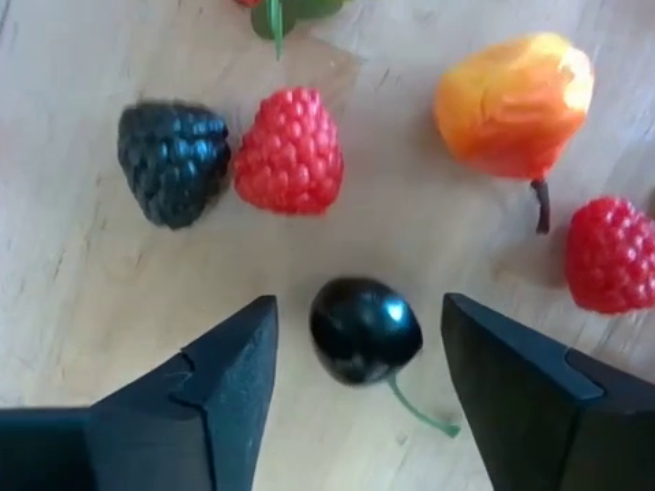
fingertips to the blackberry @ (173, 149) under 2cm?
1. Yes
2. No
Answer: 2. No
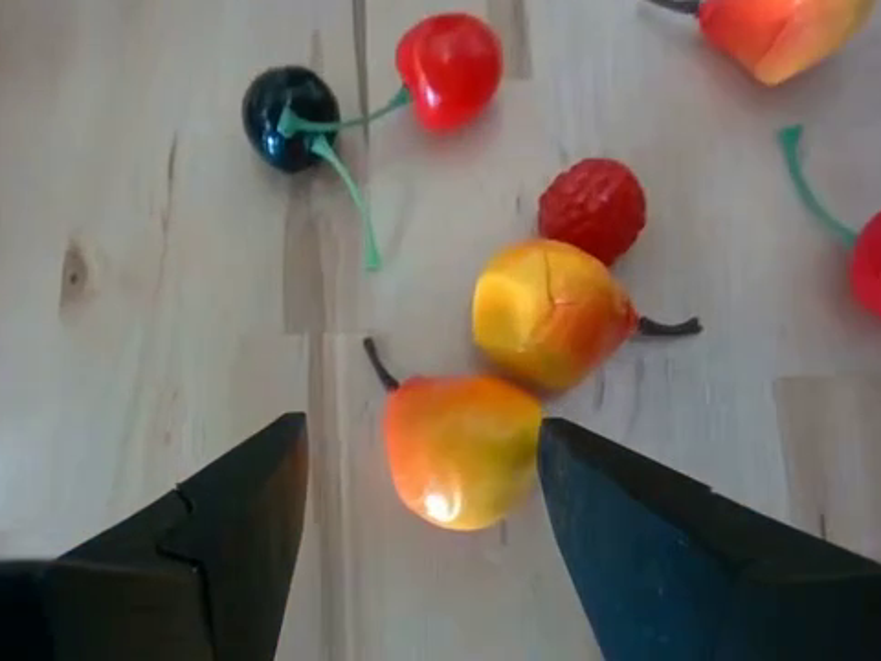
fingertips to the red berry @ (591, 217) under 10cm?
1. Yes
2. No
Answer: 1. Yes
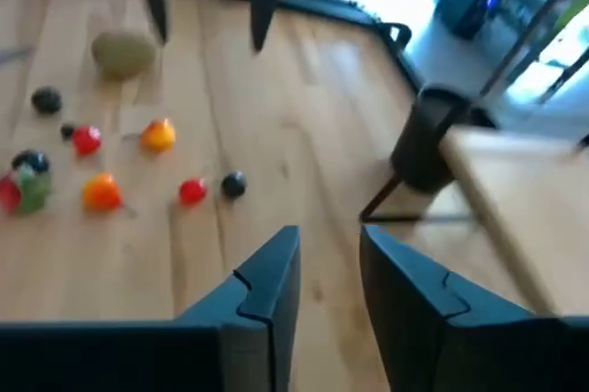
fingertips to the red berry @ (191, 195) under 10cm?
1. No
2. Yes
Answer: 1. No
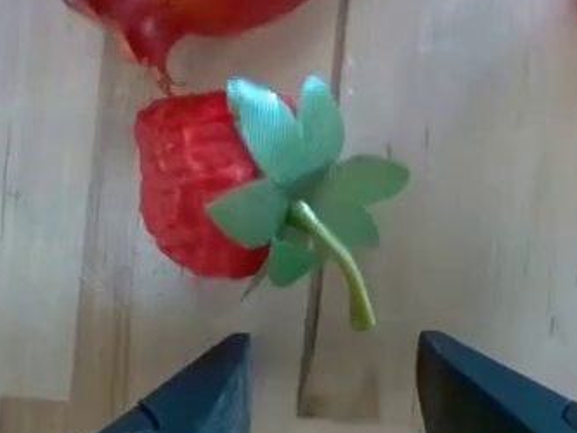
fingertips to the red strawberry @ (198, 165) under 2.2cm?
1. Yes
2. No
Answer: 2. No
